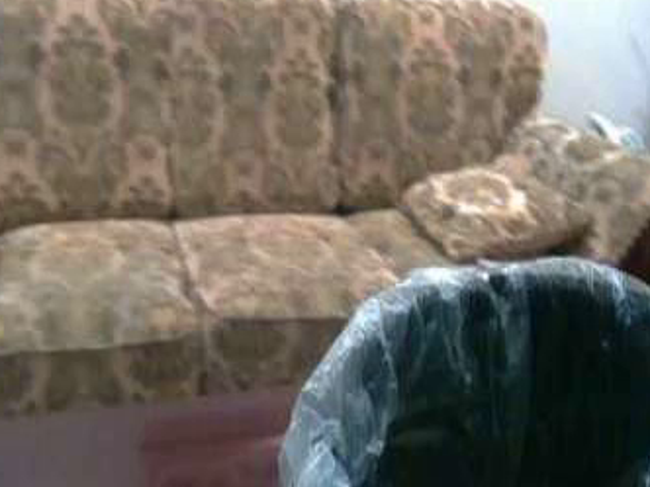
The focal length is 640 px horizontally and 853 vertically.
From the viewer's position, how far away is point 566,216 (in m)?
1.864

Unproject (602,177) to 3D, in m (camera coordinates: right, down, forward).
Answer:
(0.776, -0.138, 1.898)

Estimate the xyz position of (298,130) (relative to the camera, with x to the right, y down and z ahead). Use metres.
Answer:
(-0.092, -0.268, 2.034)

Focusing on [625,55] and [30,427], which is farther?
[625,55]

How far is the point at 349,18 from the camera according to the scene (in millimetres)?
2085

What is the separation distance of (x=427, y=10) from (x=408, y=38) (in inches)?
4.17

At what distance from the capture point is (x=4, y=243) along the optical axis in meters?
1.644

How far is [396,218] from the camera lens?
81.13 inches

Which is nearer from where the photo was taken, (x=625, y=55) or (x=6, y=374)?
(x=6, y=374)

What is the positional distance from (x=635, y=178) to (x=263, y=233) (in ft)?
3.353

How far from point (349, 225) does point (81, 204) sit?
0.815 metres

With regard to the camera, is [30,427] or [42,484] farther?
[30,427]

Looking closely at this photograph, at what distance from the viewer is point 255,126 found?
1983 millimetres

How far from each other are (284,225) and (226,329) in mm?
535

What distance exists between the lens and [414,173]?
214.8 centimetres

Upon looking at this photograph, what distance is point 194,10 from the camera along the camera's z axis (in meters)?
1.915

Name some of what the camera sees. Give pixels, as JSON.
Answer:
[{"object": "bin", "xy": [607, 478]}]

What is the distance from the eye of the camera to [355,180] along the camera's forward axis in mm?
2108
